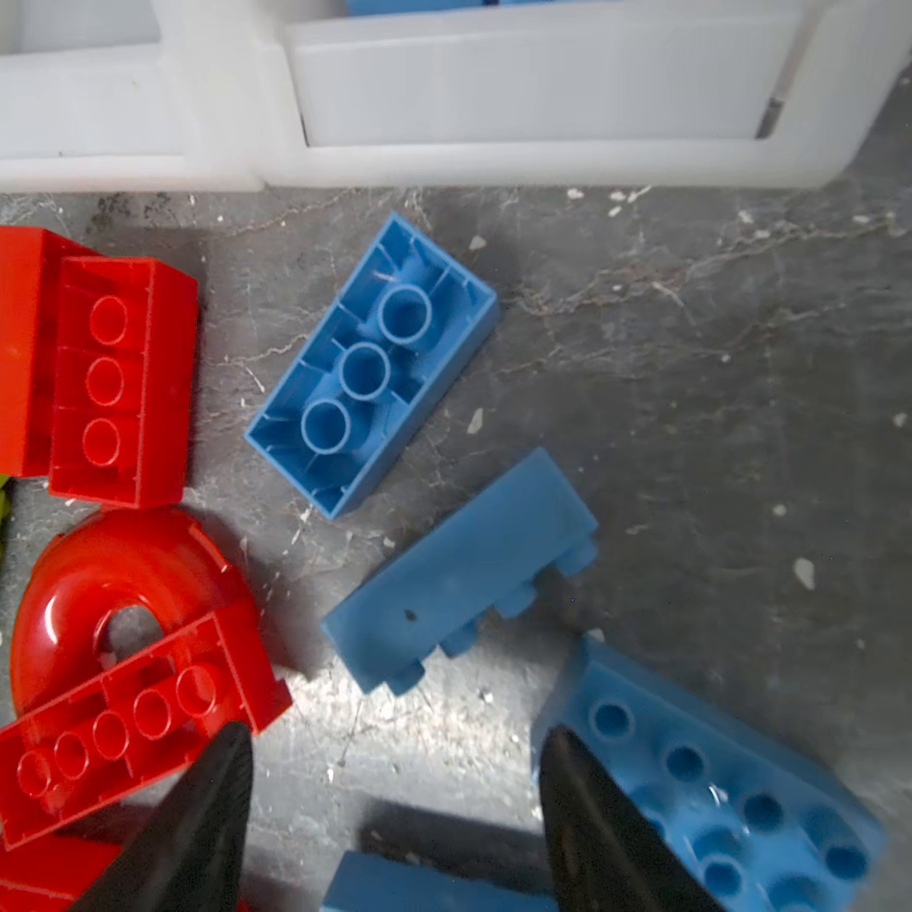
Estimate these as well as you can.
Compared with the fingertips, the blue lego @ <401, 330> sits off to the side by 2 mm to the right.
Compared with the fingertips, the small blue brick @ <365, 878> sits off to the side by 8 mm to the left.
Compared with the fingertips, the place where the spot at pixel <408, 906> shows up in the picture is lower.
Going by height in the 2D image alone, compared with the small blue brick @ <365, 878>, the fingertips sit higher.
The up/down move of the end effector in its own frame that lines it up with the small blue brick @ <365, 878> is 70 mm down.
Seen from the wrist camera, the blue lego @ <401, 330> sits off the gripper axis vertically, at 56 mm up.
